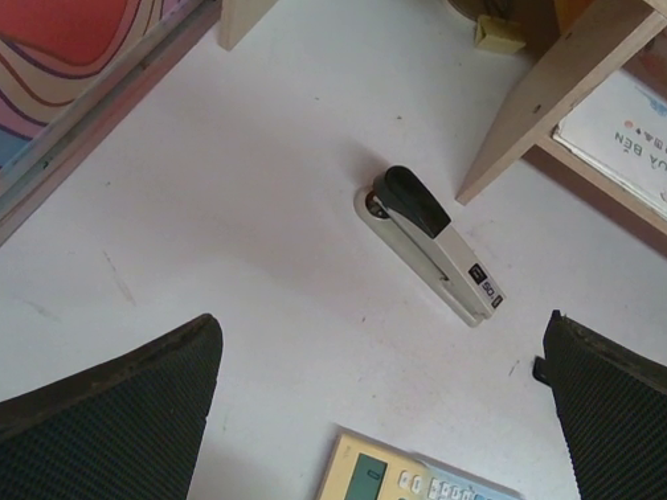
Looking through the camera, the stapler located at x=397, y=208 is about 41.0 cm away.
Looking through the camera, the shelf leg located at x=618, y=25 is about 32.3 cm away.
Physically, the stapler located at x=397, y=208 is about 14.3 cm in length.
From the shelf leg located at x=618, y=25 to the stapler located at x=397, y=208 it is 19.3 cm.
